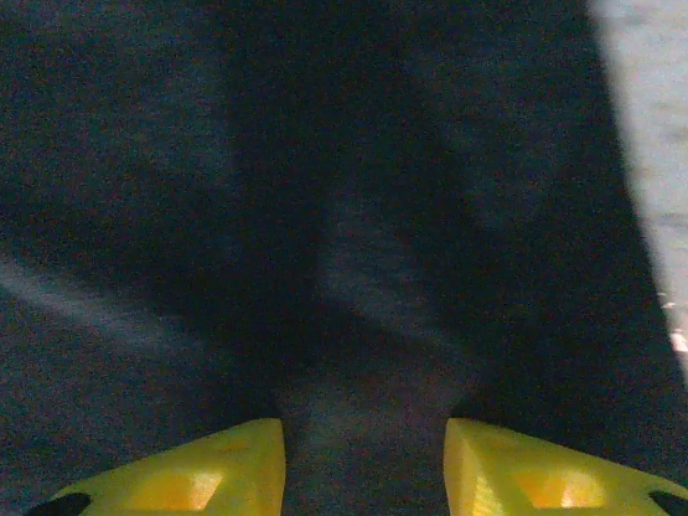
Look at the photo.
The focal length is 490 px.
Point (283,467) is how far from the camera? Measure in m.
~0.090 metres

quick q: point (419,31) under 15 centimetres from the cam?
Yep

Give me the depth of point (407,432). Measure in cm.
~9.0 centimetres

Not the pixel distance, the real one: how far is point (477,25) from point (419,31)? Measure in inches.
~0.3 inches

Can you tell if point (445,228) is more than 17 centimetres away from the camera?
Nope

